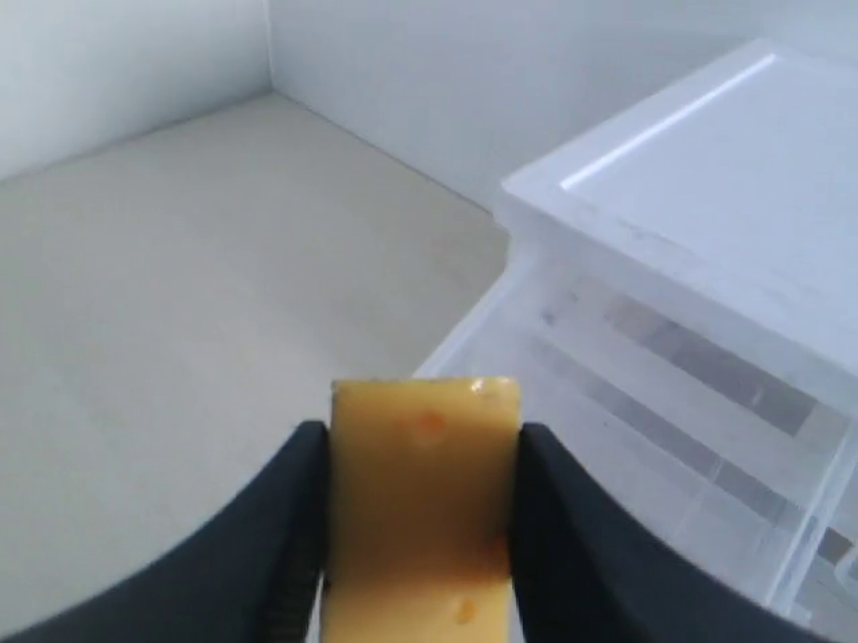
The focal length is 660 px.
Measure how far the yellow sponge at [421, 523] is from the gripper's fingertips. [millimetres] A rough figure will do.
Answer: 12 mm
